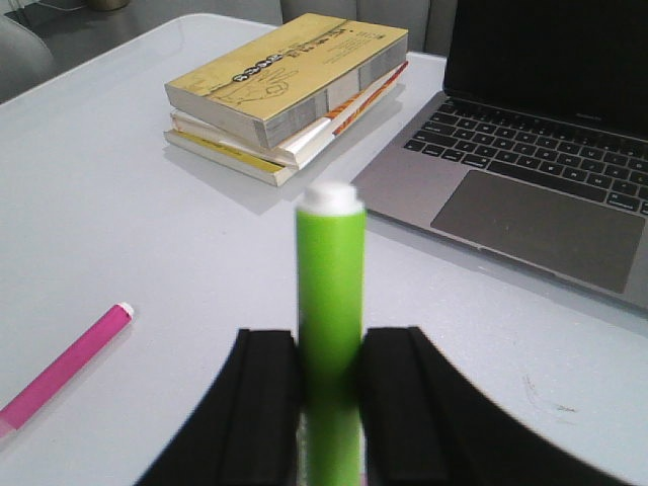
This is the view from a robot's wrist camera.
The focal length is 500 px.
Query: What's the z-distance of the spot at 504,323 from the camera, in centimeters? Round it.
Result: Approximately 33 centimeters
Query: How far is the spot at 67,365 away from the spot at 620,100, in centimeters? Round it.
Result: Approximately 50 centimeters
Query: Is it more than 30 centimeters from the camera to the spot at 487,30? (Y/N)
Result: Y
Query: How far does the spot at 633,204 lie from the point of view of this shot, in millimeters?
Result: Approximately 391 millimeters
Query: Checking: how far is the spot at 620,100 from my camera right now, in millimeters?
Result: Approximately 457 millimeters
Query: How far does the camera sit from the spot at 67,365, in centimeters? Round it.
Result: Approximately 32 centimeters
